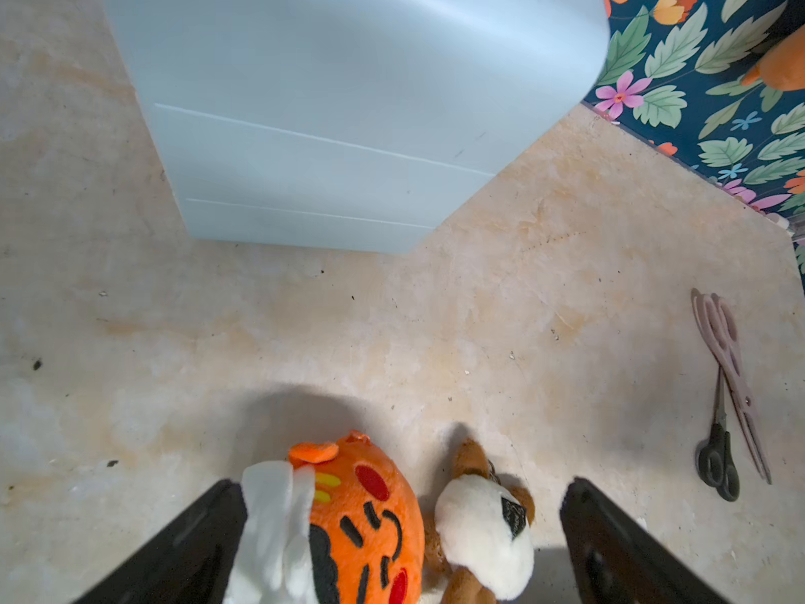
What two moves in the plane perpendicular to the gripper's axis would put the TCP in line with the tiger plush at (359, 518) in cm? Return JSON. Count right and down as positive. -> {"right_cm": -2.2, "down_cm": 6.0}
Camera frame question: should the TCP go up or down to point at the dog plush at (486, 528)? Return JSON. -> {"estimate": "down"}
Lateral shift needed to align the end effector with the dog plush at (486, 528) in cm? Return JSON. Use signs: + is right. -> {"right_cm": 4.5}
Would the gripper still be short of the dog plush at (486, 528) after advancing 7 cm in the direction it points? Return JSON. -> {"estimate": false}
How much further along its pointing direction must the tool tip go to reach the level of the tiger plush at (359, 518) in cm? Return JSON. -> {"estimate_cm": 3.2}
